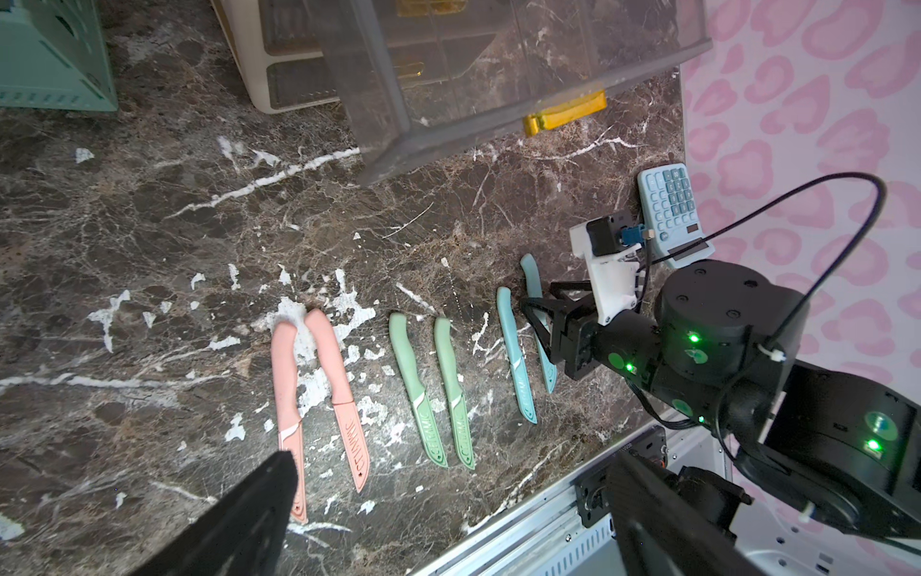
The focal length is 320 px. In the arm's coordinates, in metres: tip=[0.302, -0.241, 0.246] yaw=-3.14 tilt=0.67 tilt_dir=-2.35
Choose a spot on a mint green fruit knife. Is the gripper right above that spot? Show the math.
Mint green fruit knife: pixel (442, 325)
Going straight down, the gripper lands at: (329, 345)
Gap right in the picture ≈ 0.112 m
Gap up in the picture ≈ 0.011 m
Picture right, in the arm's axes = (cos(yaw), sin(yaw)) = (cos(-3.14), sin(-3.14)) = (-1.000, -0.002)
Picture up, in the arm's axes = (-sin(yaw), cos(yaw)) = (0.002, -1.000)
Move = gap right · picture right + gap up · picture up = 0.112 · (-1.000, -0.002) + 0.011 · (0.002, -1.000) = (-0.112, -0.011) m
New position = tip + move = (0.302, -0.241) + (-0.112, -0.011) = (0.190, -0.252) m
Distance to move = √((-0.112)² + (-0.011)²) = 0.113 m
Lined up (within 0.02 m)? 0.113 ≥ 0.02, so no
